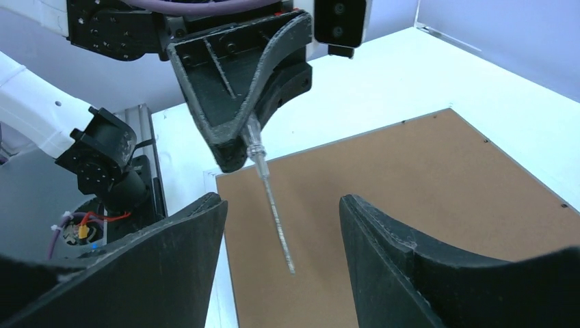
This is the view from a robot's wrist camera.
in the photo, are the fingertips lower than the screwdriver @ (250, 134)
Yes.
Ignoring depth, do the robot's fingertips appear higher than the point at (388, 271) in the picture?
Yes.
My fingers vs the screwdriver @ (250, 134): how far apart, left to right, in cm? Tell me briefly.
Compared with the fingertips, the screwdriver @ (250, 134) sits off to the side by 2 cm left.
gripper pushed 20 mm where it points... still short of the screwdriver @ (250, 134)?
Yes.
